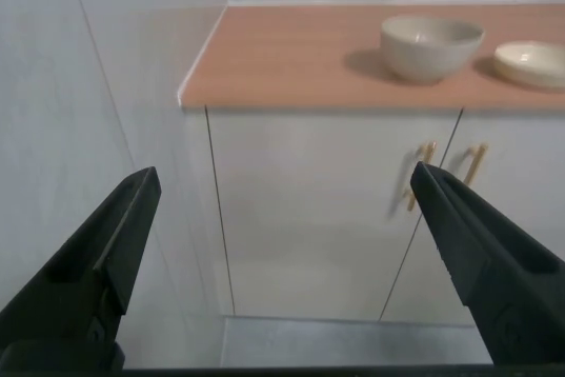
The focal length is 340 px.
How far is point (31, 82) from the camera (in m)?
0.202
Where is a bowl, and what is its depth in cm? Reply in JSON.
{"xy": [427, 44], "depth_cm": 44.7}
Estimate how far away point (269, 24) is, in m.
0.776
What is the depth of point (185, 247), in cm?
54.6
